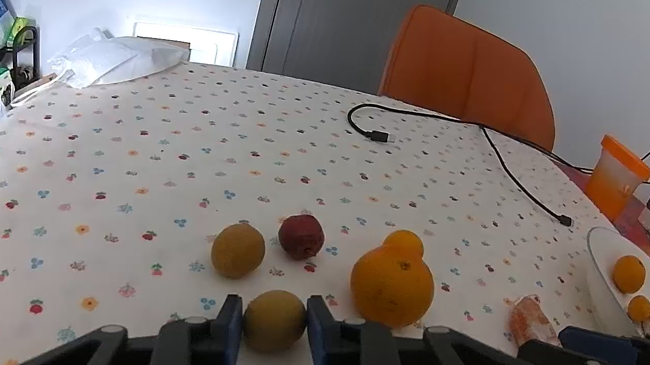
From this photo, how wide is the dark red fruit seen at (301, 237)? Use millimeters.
25 mm
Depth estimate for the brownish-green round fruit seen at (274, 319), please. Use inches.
5.4 in
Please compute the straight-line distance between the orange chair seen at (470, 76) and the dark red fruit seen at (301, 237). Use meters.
0.734 m
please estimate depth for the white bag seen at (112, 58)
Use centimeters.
33.2 cm
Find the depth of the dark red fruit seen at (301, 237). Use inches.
7.9 in
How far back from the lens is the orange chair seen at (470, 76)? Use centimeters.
72.5 cm
